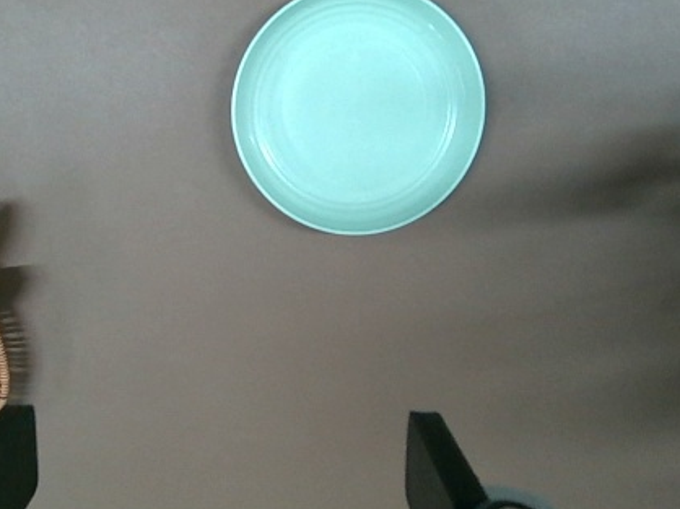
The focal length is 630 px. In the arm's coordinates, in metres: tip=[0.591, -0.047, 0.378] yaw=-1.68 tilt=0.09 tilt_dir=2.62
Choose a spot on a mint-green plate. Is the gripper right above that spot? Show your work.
Mint-green plate: pixel (360, 91)
Where the gripper would land: (266, 205)
Error right in the image ~ 0.079 m
Error up in the image ~ 0.094 m
Image right, in the arm's axes = (cos(yaw), sin(yaw)) = (cos(-1.68), sin(-1.68)) = (-0.109, -0.994)
Image up, in the arm's axes = (-sin(yaw), cos(yaw)) = (0.994, -0.109)
Move = error right * image right + error up * image up = 0.079 * (-0.109, -0.994) + 0.094 * (0.994, -0.109) = (0.085, -0.089) m
Target = tip + move = (0.591, -0.047) + (0.085, -0.089) = (0.676, -0.136) m
Distance to move = sqrt(0.085**2 + (-0.089)**2) = 0.123 m
Lined up (within 0.02 m)? 0.123 >= 0.02, so no
